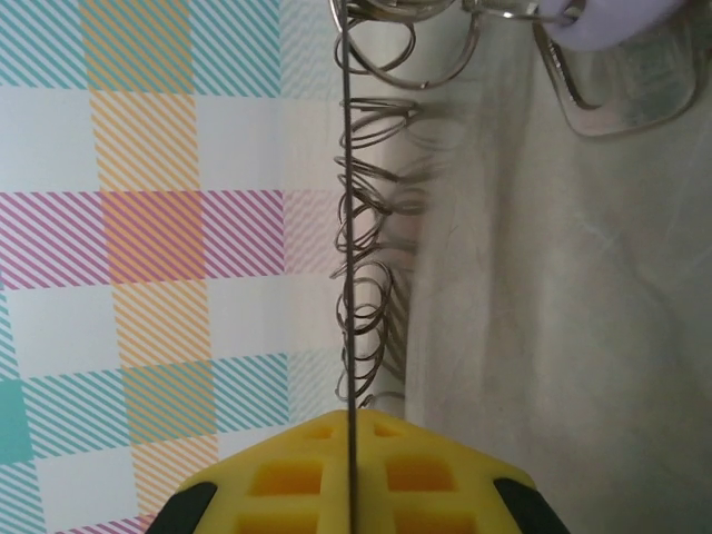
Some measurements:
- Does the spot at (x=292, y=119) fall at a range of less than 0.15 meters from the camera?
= No
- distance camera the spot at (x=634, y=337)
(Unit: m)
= 0.066
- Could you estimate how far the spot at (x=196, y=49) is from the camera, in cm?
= 39.3
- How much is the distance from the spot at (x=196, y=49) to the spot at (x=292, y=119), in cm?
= 13.0
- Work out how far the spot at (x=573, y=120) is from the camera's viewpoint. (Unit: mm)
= 75
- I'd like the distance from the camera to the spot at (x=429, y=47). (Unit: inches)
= 4.8
